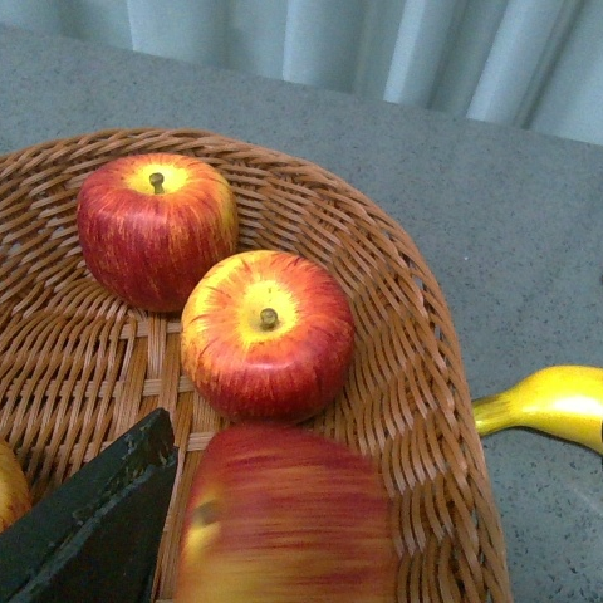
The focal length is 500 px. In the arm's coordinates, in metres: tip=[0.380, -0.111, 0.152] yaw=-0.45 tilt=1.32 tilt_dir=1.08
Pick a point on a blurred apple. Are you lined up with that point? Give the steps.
Blurred apple: at (285, 520)
Going straight down, the gripper lands at: (297, 598)
Gap right in the image ≈ -0.012 m
Gap up in the image ≈ 0.004 m
Image right, in the arm's axes = (cos(yaw), sin(yaw)) = (cos(-0.45), sin(-0.45)) = (0.900, -0.435)
Image up, in the arm's axes = (-sin(yaw), cos(yaw)) = (0.435, 0.900)
Move = gap right * image right + gap up * image up = -0.012 * (0.900, -0.435) + 0.004 * (0.435, 0.900) = (-0.009, 0.009) m
Target = tip + move = (0.380, -0.111) + (-0.009, 0.009) = (0.371, -0.102) m
Length of the move = sqrt((-0.009)^2 + 0.009^2) = 0.013 m
Lined up (within 0.02 m)? 0.013 < 0.02, so yes
